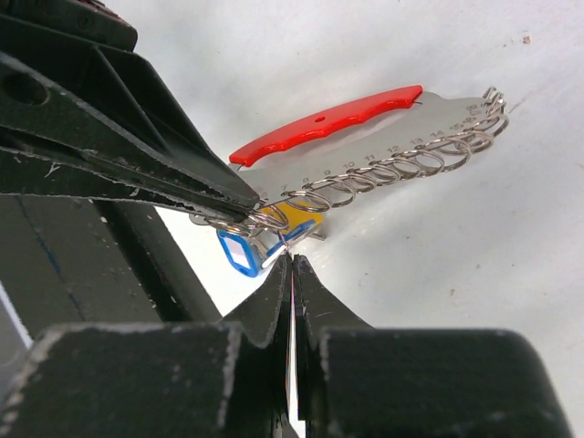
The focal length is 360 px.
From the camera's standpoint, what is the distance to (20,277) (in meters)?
0.298

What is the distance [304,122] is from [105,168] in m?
0.131

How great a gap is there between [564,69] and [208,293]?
0.826ft

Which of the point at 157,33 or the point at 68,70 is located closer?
the point at 68,70

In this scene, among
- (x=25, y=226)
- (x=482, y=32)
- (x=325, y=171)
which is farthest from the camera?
(x=25, y=226)

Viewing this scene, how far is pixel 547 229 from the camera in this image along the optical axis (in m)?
0.192

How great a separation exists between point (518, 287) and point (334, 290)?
0.104m

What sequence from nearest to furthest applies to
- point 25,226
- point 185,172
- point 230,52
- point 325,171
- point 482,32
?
1. point 185,172
2. point 325,171
3. point 482,32
4. point 230,52
5. point 25,226

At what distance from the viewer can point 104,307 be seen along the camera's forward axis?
0.275 metres

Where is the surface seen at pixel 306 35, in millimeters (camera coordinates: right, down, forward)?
(6, -120, 228)

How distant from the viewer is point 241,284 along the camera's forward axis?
0.804 feet

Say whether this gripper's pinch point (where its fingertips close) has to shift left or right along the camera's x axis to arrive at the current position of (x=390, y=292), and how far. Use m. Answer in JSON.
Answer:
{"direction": "right", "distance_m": 0.058}

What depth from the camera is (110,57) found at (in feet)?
0.446

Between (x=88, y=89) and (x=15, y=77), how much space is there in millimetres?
42

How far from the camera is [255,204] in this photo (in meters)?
0.146

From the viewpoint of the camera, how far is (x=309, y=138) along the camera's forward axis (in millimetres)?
208

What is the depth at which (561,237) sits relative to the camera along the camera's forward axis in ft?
0.624

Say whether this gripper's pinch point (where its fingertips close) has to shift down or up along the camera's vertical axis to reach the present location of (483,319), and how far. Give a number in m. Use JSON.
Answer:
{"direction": "down", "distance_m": 0.039}

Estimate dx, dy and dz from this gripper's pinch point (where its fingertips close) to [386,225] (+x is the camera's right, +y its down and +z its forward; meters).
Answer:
(0.056, -0.014, 0.067)

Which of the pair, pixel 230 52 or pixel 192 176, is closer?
pixel 192 176

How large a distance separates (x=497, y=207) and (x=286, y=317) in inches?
6.51

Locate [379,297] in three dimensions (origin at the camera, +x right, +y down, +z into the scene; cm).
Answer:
(5.1, 4.7, 21.9)

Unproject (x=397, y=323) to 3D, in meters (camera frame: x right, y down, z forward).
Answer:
(0.061, 0.062, 0.216)

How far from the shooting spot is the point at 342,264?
225mm

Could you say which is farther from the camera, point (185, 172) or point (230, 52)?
point (230, 52)

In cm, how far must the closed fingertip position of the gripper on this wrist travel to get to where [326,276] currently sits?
8.3

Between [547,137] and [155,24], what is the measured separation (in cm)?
26.8
